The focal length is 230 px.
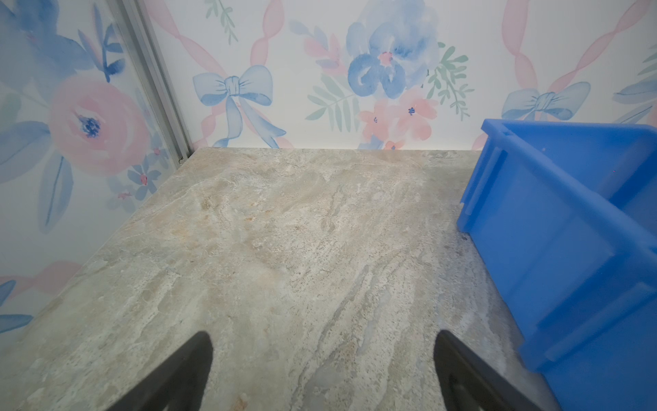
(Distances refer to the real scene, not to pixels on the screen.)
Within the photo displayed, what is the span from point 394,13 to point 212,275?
0.42 m

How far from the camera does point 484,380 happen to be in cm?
6.7

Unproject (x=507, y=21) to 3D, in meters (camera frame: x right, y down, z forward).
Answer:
(0.280, -0.267, 0.351)

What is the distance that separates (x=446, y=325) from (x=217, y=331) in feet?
0.62

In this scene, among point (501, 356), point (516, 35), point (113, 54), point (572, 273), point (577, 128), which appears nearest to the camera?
point (572, 273)

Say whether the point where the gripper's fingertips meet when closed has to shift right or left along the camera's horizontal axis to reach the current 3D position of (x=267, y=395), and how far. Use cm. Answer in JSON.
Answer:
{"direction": "left", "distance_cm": 3.8}

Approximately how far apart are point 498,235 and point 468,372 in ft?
0.60

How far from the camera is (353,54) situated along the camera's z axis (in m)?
0.38

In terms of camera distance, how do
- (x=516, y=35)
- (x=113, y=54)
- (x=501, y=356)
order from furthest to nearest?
(x=516, y=35), (x=113, y=54), (x=501, y=356)

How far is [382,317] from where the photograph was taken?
197mm

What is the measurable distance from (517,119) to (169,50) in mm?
624

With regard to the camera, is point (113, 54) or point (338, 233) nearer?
point (338, 233)

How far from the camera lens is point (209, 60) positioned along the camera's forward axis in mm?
389

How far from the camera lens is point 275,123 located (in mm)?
445

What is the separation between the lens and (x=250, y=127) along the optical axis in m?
0.45

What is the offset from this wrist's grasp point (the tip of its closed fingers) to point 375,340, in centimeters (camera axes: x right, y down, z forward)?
(4.2, 4.6, 8.8)

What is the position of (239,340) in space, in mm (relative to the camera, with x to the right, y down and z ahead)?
(-68, 97, 183)

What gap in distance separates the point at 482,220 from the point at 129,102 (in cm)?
51.0

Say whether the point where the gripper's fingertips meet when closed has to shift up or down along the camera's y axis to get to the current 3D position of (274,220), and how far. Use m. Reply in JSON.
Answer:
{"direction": "up", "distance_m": 0.038}

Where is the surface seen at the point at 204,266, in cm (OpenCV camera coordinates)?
(-12.3, 5.6, 23.8)

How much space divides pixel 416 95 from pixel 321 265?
34.3 centimetres

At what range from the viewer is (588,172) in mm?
236

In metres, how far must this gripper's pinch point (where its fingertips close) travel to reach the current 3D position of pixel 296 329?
0.11

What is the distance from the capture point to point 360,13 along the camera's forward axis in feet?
1.15

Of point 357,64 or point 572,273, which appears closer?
point 572,273

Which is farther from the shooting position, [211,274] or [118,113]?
[118,113]

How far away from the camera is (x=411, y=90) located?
407 millimetres
